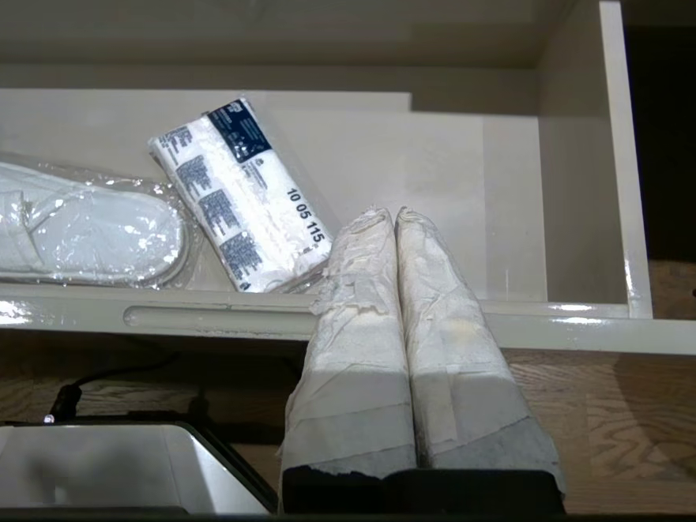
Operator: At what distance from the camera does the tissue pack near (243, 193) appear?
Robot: Maybe 0.480 metres.
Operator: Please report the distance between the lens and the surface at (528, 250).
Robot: The camera is 0.500 metres from the surface at (528, 250).
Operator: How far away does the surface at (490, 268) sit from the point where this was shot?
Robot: 0.497 metres from the camera.
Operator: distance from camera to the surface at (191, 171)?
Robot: It's roughly 0.487 metres from the lens.
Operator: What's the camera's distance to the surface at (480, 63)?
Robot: Maybe 0.537 metres.
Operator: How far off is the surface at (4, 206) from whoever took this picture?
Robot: It's roughly 0.479 metres from the lens.
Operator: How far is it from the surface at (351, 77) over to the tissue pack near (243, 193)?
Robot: Estimated: 0.183 metres.
